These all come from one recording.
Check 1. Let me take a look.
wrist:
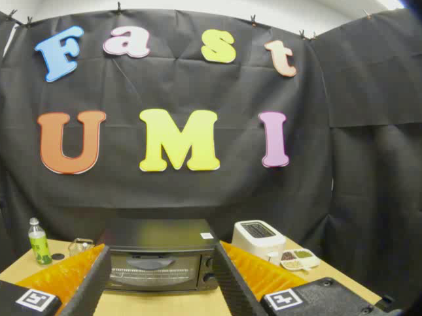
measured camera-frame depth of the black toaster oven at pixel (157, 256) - 43.9 cm
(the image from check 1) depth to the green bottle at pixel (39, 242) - 45.1 cm
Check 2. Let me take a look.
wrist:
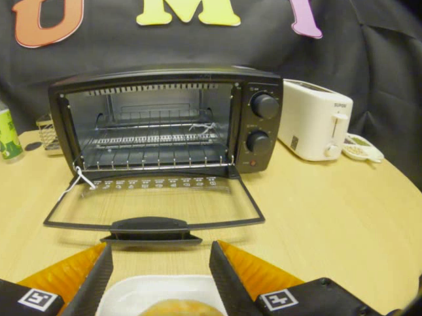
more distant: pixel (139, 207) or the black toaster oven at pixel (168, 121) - the black toaster oven at pixel (168, 121)
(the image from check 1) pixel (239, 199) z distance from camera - 94.8 cm
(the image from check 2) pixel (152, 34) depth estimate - 54.1 cm
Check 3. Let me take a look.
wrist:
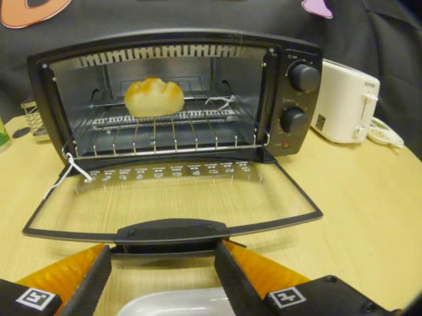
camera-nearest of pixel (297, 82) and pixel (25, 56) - pixel (297, 82)
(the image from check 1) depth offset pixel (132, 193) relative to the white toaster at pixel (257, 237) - 20.9 cm
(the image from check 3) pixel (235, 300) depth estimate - 9.1 cm
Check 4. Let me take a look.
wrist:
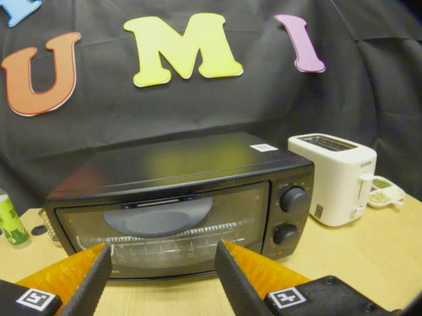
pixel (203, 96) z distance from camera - 60.6 cm
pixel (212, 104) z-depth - 61.3 cm
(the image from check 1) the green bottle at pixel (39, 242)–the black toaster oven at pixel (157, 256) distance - 39.9 cm
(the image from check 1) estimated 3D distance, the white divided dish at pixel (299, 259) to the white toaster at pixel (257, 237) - 24.2 cm
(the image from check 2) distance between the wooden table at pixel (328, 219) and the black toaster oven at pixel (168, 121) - 39.4 cm
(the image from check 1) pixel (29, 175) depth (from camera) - 66.9 cm
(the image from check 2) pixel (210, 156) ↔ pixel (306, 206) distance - 18.3 cm
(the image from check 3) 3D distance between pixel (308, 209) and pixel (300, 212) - 1.4 cm
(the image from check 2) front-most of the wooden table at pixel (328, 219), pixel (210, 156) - the wooden table at pixel (328, 219)
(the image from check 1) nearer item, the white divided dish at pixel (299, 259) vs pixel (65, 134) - the white divided dish at pixel (299, 259)
